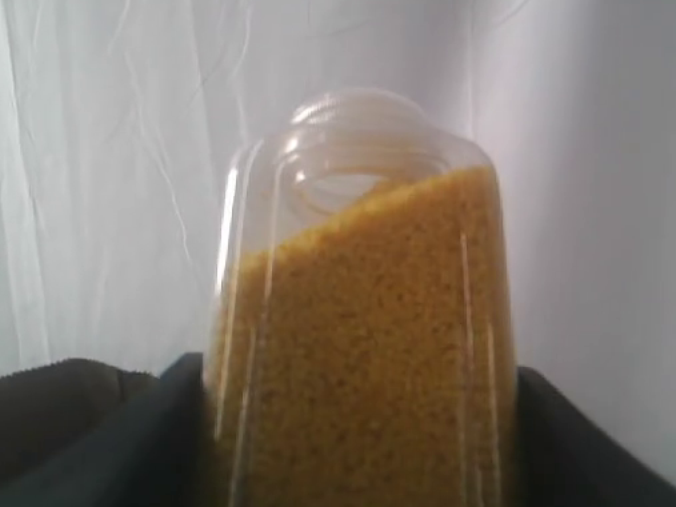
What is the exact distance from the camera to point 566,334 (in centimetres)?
44.8

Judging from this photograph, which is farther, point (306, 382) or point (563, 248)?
point (563, 248)

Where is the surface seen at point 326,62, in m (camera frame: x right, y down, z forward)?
(-0.010, -0.154, 0.524)

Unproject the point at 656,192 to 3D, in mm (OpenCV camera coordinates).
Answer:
(198, -38, 403)

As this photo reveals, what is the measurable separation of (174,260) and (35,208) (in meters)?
0.205

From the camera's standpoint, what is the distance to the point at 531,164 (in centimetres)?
44.4

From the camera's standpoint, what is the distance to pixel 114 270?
68.4cm

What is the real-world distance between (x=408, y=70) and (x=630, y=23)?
0.156 meters

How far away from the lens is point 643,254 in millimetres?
413

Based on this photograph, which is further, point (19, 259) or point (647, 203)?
point (19, 259)

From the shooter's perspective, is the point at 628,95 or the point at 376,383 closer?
the point at 376,383

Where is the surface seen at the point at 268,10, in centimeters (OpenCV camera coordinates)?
(-5.8, -20.2, 54.5)

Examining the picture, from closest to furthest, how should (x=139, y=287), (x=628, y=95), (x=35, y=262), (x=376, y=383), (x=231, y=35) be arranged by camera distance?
(x=376, y=383), (x=628, y=95), (x=231, y=35), (x=139, y=287), (x=35, y=262)

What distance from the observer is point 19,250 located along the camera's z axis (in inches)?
29.92

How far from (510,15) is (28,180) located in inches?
21.66

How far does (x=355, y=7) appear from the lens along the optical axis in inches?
19.77

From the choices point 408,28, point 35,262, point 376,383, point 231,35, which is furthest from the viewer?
point 35,262

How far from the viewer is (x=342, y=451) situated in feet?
0.293

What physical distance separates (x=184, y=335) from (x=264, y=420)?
0.574 m

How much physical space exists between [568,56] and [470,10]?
3.09 inches

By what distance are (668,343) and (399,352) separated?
0.381 meters

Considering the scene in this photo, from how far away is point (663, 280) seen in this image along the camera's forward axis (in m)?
0.409

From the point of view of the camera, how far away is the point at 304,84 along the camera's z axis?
1.764 feet
